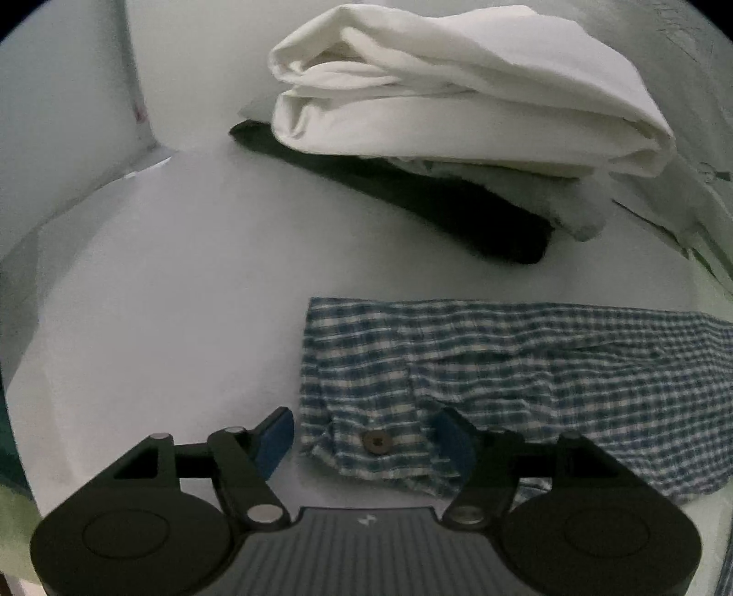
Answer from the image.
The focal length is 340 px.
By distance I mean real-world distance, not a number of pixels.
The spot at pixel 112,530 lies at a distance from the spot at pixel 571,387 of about 22 cm.
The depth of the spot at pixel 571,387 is 18 cm.
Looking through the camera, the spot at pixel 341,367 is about 17 cm away.
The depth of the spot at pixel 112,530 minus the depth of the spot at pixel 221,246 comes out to -20 cm.
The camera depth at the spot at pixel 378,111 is 17 cm.
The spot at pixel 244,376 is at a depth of 18 cm.
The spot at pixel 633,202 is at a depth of 33 cm.
